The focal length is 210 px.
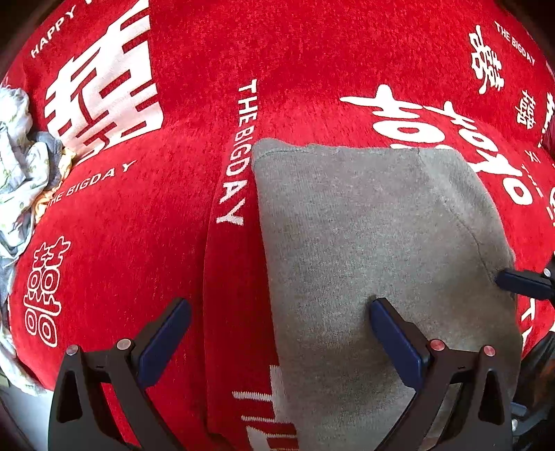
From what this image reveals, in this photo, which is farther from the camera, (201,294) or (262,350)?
(201,294)

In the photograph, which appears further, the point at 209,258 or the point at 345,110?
the point at 345,110

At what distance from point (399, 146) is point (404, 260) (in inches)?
7.83

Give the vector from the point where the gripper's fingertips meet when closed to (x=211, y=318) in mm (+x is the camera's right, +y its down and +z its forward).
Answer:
(-60, 37, 41)

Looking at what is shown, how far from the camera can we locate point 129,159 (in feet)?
0.922

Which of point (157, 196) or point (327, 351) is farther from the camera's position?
point (157, 196)

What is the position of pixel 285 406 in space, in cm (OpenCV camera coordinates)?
(0.4, 13.4, 13.1)

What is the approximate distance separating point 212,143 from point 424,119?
0.378m

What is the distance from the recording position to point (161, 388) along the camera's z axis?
13.6cm

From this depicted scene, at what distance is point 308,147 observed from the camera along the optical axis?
6.90 inches

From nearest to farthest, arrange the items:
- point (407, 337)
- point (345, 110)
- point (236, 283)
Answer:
point (407, 337) → point (236, 283) → point (345, 110)

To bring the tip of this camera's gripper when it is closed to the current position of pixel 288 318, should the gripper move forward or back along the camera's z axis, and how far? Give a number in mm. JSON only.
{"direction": "back", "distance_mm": 20}

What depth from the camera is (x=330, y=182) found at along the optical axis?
149mm

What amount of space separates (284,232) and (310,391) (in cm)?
9.5

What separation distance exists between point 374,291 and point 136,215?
0.256 m

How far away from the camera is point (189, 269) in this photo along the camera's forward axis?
193 millimetres

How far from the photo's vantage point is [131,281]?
0.177 m

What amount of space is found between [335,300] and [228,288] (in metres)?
0.105

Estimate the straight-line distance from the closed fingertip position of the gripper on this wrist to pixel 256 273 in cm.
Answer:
5.4

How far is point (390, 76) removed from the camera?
0.277 meters

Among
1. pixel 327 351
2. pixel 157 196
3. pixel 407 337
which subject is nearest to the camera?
pixel 407 337

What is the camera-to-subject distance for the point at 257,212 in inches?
8.23

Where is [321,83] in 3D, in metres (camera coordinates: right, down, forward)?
(0.071, -0.268, 0.299)

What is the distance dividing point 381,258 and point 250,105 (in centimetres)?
33.8

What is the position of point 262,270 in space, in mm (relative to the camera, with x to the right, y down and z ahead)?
(-15, 28, 181)

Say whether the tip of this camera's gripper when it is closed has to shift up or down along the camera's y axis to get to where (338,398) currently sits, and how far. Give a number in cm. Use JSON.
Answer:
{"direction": "down", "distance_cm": 5.0}

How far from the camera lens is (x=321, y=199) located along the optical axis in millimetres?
140
